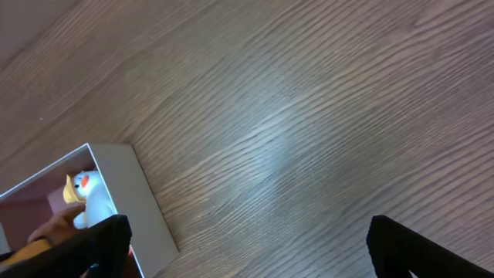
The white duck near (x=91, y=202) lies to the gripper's left.
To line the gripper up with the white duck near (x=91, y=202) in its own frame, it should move 21.4 cm to the left and 15.3 cm down.
